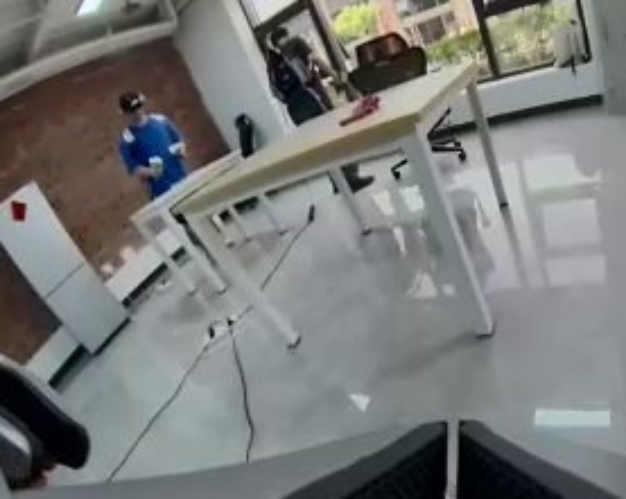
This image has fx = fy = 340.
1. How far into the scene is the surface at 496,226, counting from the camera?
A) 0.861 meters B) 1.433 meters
B)
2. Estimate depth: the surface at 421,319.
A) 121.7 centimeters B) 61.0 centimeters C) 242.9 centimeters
A)
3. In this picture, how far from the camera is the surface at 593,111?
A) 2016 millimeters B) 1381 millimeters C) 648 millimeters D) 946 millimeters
A)
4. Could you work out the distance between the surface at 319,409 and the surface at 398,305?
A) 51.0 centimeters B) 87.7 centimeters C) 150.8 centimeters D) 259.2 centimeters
A)
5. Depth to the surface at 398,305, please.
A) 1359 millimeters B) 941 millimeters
A)
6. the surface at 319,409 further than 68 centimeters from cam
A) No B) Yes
B)
